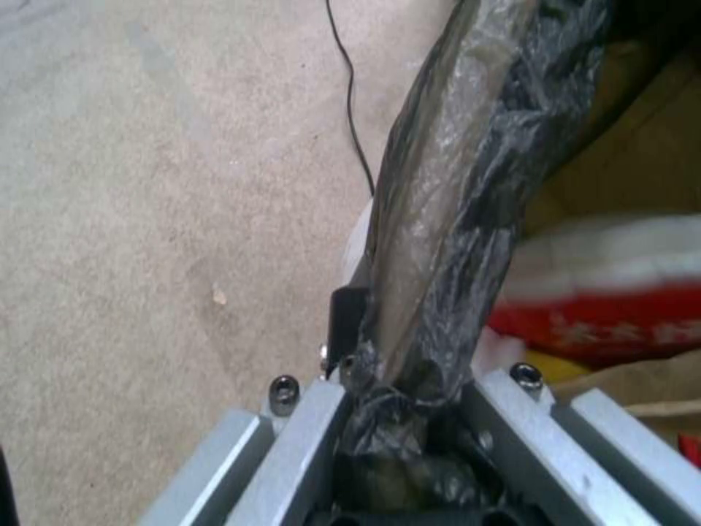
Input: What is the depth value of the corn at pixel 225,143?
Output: The camera can't see the corn from here.
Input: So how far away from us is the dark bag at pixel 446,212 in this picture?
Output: 3.5 inches.
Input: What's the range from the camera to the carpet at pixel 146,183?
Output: 19.3 inches.
